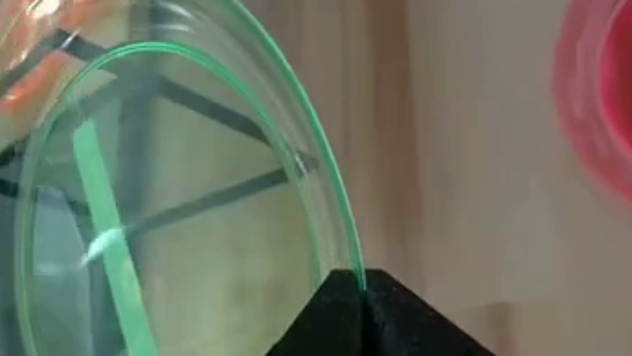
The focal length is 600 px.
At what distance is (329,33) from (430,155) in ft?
0.435

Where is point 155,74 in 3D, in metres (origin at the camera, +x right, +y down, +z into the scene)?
(-0.039, -0.025, 0.143)

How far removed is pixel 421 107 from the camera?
34.8 cm

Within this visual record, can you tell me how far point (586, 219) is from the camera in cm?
26.8

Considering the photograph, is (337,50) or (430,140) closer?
(430,140)

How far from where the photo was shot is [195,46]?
0.447 feet

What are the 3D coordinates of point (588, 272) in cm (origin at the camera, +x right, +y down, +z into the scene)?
(12.0, 4.2, 26.1)

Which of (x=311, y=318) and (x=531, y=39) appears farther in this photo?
(x=531, y=39)

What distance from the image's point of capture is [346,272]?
0.340ft

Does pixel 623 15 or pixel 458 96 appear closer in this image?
pixel 623 15

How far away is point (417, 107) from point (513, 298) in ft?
0.409

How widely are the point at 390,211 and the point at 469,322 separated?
79mm

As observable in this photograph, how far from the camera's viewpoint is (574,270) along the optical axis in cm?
26.6

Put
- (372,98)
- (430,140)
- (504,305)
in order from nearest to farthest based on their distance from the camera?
(504,305)
(430,140)
(372,98)

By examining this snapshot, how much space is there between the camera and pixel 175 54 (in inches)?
5.50

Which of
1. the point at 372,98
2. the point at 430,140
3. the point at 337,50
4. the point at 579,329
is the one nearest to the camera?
the point at 579,329

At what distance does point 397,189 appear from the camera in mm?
342

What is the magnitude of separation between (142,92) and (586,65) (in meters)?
0.225

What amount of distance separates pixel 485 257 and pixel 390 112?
111 millimetres

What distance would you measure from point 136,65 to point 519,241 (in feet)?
0.683

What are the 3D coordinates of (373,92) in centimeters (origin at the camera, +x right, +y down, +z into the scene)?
(3.6, -5.3, 37.5)

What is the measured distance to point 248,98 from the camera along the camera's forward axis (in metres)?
0.131

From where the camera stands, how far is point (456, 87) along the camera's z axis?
335 millimetres
